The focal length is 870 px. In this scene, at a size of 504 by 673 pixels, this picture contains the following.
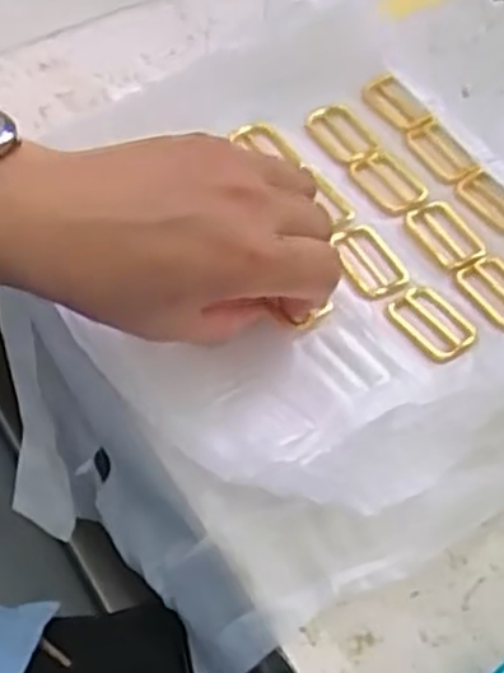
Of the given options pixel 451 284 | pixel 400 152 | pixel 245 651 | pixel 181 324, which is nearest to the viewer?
pixel 245 651

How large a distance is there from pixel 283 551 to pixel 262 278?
0.118m

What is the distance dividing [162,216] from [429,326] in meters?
0.166

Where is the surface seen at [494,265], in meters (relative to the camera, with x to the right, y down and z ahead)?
(0.129, -0.035, 0.498)

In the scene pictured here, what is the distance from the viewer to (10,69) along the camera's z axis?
22.28 inches

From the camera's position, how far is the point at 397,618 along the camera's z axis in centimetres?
37.1

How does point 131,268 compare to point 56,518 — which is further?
point 56,518

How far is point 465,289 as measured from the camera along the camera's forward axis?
48.7cm

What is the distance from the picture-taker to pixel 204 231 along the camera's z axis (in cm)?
37.6

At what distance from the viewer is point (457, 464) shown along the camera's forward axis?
1.305ft

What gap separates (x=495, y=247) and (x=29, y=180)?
26.1 centimetres

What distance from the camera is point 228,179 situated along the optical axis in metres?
0.381

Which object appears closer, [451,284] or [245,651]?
[245,651]

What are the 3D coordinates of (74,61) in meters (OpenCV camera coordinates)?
(-0.115, -0.171, 0.584)

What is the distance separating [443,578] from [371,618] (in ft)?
0.132

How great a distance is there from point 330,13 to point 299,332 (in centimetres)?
21.5

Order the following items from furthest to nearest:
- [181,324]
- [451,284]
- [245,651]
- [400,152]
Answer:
[400,152] > [451,284] > [181,324] > [245,651]

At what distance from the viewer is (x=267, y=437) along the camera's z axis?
39.4 centimetres

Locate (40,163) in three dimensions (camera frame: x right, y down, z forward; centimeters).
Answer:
(-9.1, -7.2, 38.3)

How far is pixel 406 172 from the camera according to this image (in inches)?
21.02

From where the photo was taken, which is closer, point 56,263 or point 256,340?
point 56,263

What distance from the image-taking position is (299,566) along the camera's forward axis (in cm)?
36.9

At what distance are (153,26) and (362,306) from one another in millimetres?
255
